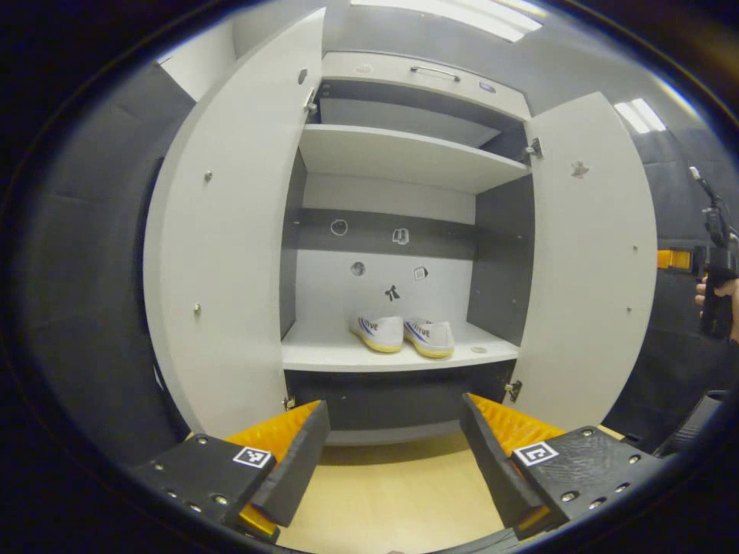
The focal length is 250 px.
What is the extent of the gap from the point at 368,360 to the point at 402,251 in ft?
1.250

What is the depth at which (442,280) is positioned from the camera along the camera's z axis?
2.408 feet

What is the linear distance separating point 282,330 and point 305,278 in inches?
8.38

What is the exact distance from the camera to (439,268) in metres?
0.728

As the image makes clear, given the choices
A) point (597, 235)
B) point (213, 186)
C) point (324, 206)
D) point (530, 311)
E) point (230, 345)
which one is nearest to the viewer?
point (213, 186)

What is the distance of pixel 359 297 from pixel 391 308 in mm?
104

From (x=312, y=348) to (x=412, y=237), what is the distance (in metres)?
0.446

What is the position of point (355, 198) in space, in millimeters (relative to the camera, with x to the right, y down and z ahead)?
(-44, -257, 674)

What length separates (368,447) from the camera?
556 millimetres

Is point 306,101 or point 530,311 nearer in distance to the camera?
point 306,101

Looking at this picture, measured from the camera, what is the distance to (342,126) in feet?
1.296

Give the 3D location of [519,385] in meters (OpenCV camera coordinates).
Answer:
(0.355, 0.299, 0.458)

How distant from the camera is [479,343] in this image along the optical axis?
0.551m

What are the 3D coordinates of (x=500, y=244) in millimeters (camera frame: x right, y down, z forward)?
(351, -102, 590)

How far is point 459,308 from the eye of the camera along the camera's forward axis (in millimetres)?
754

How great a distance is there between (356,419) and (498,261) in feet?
2.131

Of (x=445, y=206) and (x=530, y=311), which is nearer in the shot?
(x=530, y=311)

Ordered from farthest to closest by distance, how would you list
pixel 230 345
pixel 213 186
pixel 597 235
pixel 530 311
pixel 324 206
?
pixel 324 206
pixel 530 311
pixel 597 235
pixel 230 345
pixel 213 186

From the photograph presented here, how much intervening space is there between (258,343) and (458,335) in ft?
1.650

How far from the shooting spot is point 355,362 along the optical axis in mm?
450

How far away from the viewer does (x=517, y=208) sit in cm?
51.1

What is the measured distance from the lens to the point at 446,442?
569 millimetres

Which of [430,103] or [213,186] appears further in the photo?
[430,103]
